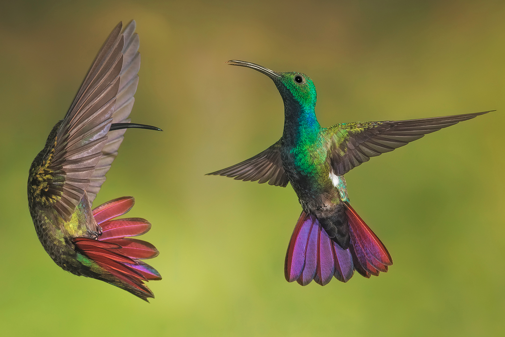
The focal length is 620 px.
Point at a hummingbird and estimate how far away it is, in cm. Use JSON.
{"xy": [326, 180], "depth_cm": 30.5}
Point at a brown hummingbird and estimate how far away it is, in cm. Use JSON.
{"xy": [86, 176], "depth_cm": 25.9}
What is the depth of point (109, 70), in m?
0.24
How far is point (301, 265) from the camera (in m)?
0.30
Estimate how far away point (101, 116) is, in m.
0.25
